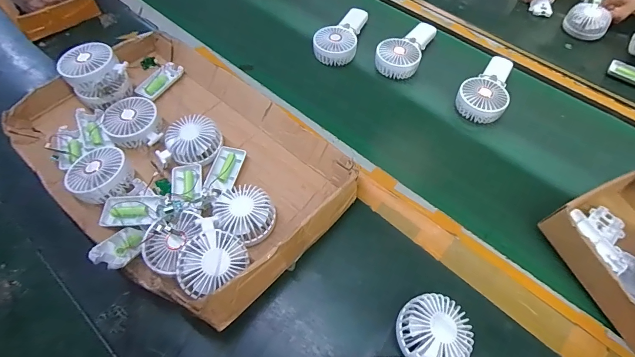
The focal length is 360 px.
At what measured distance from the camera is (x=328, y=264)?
1.737 ft

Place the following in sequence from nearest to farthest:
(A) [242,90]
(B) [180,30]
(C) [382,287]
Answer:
(C) [382,287] < (A) [242,90] < (B) [180,30]

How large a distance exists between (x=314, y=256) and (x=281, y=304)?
8.2cm

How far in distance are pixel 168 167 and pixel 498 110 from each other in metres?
0.578

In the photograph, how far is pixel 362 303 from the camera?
0.501 metres

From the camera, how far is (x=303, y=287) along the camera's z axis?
0.509m

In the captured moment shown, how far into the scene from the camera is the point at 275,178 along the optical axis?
587 millimetres

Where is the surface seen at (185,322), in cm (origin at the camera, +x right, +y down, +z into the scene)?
(-16.7, 18.2, 47.4)

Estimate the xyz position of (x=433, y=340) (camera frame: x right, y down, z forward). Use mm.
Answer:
(134, 186, 420)

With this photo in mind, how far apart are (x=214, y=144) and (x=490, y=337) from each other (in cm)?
48.8

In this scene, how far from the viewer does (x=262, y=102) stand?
636 mm

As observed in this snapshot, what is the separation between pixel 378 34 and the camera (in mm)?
775

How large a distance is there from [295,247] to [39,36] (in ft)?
2.309

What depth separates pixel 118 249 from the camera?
48.1cm

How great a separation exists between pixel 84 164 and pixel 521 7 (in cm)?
98.4

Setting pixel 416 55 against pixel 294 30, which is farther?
pixel 294 30

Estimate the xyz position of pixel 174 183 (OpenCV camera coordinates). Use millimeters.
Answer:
(-219, 7, 567)

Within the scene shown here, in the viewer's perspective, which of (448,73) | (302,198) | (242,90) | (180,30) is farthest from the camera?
(180,30)

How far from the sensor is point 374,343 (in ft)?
1.526

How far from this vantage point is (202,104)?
26.61 inches

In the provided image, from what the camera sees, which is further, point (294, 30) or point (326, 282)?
point (294, 30)

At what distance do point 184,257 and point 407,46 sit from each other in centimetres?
55.3

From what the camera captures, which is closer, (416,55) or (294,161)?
(294,161)
